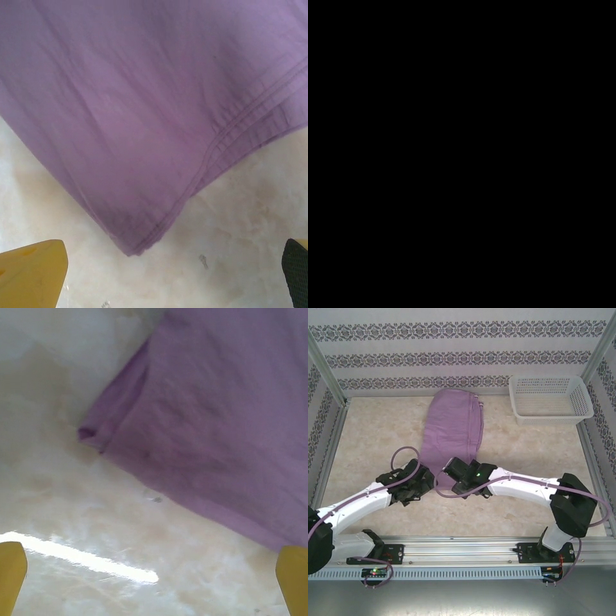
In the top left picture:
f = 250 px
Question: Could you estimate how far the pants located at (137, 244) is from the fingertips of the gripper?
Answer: 0.092 m

